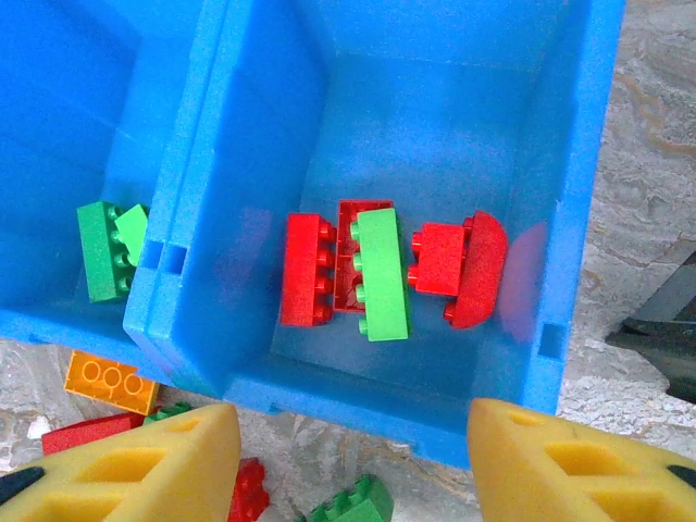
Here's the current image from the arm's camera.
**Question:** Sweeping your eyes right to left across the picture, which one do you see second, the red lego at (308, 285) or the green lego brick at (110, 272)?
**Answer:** the green lego brick

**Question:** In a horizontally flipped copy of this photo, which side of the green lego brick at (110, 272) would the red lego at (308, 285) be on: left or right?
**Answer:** left

